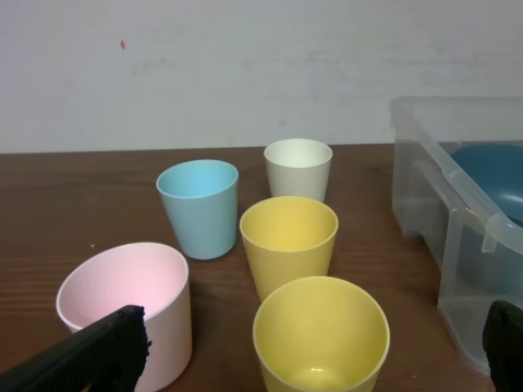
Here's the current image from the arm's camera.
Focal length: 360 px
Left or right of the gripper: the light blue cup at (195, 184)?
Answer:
left
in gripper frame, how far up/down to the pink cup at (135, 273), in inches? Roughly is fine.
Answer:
down: 4 inches
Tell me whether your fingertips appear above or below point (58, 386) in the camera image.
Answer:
above
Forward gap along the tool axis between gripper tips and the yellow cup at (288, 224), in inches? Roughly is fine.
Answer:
8 inches
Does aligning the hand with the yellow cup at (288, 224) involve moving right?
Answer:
no
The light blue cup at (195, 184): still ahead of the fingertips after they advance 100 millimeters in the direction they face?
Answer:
yes
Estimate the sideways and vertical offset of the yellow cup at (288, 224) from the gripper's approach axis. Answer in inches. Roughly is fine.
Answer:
left: 1 inch and down: 4 inches
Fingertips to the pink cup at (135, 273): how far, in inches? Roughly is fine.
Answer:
8 inches
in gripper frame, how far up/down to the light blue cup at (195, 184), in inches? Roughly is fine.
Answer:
down: 3 inches
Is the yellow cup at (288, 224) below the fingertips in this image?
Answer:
no
